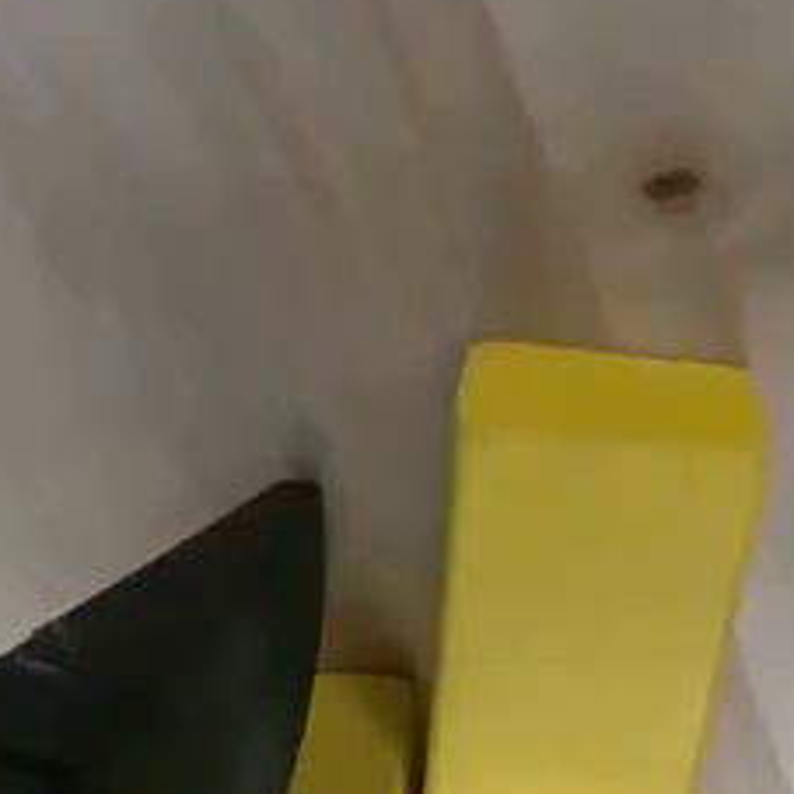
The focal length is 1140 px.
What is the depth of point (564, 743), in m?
0.087
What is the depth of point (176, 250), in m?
0.087
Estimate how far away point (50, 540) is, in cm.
9.9
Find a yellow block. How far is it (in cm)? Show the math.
Pixel: (613, 442)
Edges: (443, 660), (711, 685)
Span in pixels = sqrt((711 - 443)^2 + (685 - 660)^2) = 269 px
Real span ≈ 2.0 cm
Distance from the camera = focal length * real span / span in pixels = 1140 * 2.0 / 269 = 8.5 cm
